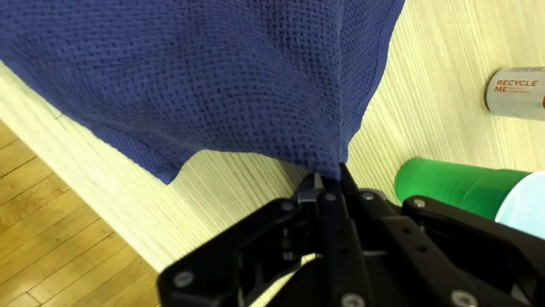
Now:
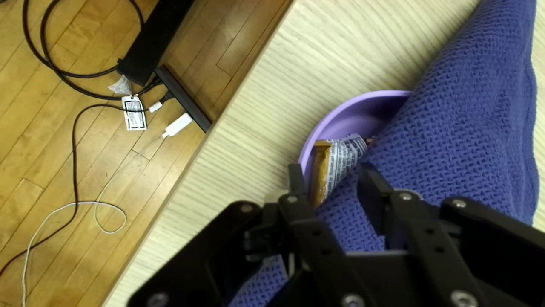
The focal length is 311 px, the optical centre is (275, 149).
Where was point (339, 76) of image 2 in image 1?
out of view
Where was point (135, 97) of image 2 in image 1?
out of view
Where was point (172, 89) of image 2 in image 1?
out of view
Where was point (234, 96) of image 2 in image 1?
out of view
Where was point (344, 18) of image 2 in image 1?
out of view
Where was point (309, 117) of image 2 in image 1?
out of view
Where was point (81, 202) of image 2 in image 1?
out of view
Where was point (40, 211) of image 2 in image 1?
out of view
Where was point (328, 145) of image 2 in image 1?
out of view
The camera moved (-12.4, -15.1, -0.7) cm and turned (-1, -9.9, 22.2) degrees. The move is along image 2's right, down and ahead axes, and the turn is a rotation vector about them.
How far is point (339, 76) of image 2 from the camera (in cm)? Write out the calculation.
In image 1: out of view, so can't triangulate
Estimated depth ≈ 22.6 cm
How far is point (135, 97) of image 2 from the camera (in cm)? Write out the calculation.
In image 1: out of view, so can't triangulate
Estimated depth ≈ 83.6 cm
